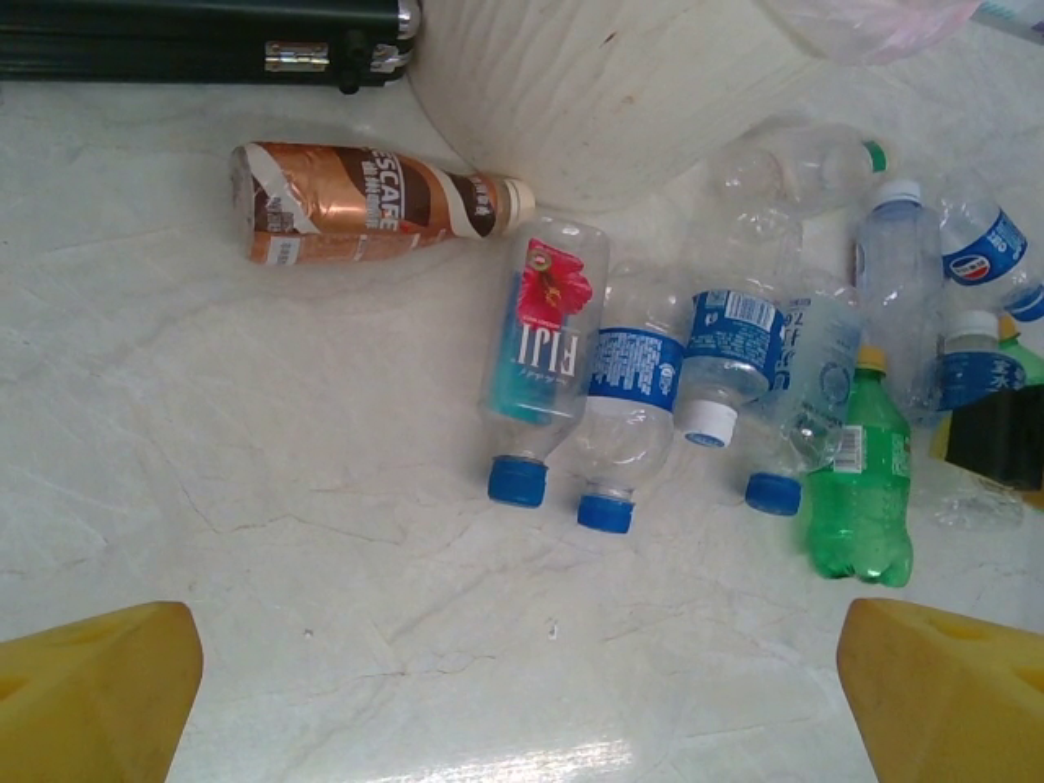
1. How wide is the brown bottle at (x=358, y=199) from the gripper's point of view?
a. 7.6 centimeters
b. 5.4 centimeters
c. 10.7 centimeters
b
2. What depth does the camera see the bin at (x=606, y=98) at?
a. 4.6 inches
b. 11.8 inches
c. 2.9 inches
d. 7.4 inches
b
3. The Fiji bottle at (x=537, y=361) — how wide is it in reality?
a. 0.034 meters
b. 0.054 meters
b
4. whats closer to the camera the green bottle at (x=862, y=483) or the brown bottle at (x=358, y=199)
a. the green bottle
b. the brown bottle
b
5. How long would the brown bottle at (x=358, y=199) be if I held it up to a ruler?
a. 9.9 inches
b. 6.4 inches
b
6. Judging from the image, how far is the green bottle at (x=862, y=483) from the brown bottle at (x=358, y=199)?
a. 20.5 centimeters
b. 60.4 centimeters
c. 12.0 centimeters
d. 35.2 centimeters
d
